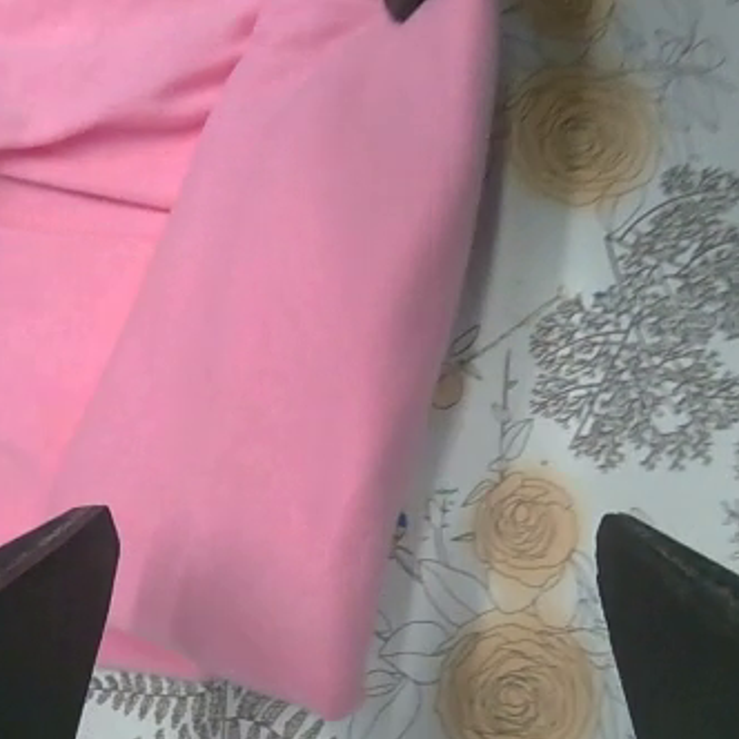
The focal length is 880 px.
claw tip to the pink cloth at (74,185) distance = 13 cm
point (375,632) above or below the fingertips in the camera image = below
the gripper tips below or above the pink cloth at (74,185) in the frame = below
